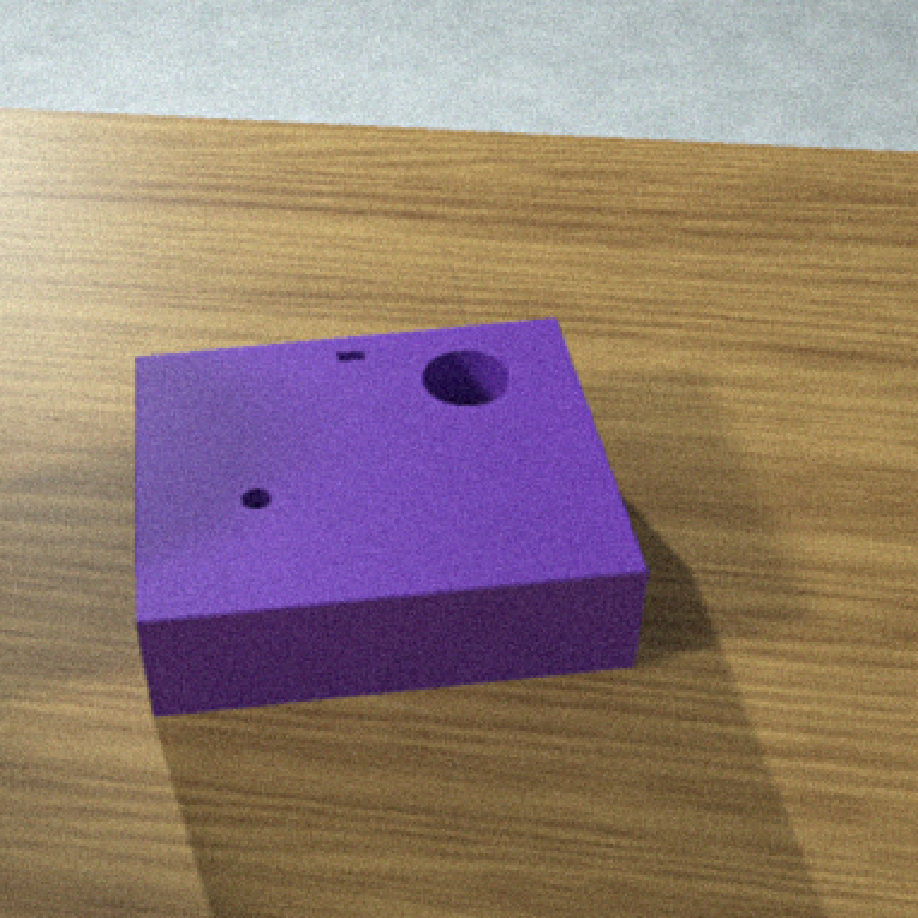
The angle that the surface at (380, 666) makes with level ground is 90°.
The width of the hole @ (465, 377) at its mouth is 2 centimetres.
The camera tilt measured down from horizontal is 43°.
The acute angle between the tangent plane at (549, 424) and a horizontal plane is 0°.
